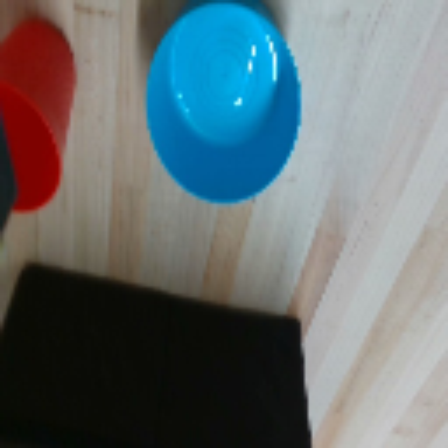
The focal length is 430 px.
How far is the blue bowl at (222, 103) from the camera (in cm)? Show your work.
Actual size ≈ 11.5 cm
Edge pixels: (148, 103), (299, 103)
Size in the image = 299 - 148 = 151 px
Depth = focal length * actual size / size in the image = 430 * 11.5 / 151 = 32.7 cm
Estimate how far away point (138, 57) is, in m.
0.347
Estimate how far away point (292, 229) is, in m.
0.430
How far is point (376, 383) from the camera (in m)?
0.548
